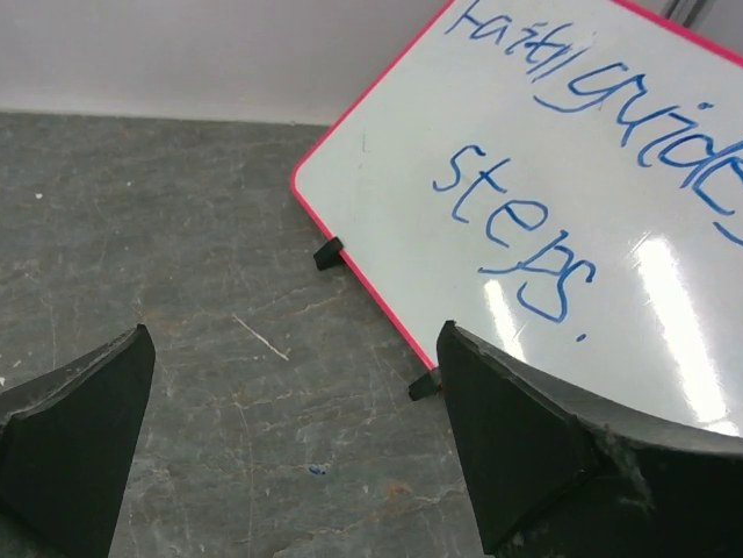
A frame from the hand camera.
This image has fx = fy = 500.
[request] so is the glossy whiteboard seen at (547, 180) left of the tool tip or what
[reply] no
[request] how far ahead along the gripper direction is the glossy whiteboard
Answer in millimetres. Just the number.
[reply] 221
